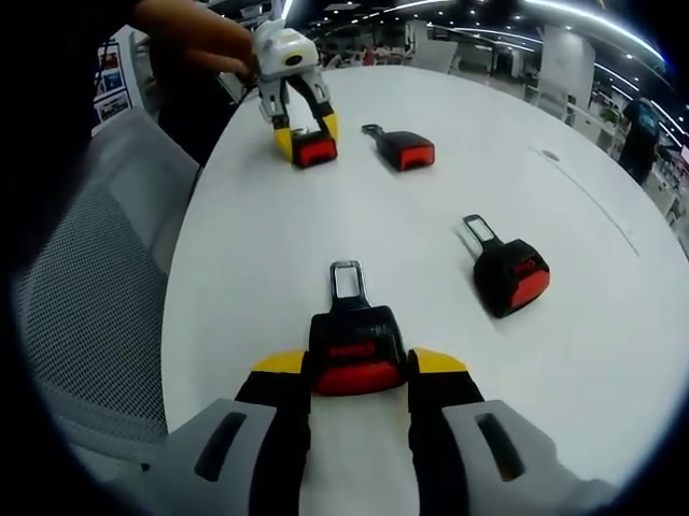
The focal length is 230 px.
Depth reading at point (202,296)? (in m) The depth is 0.171 m.
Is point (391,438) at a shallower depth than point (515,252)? yes
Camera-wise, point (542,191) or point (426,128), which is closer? Point (542,191), it seems.
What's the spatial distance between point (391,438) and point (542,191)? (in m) 0.352 m or so.
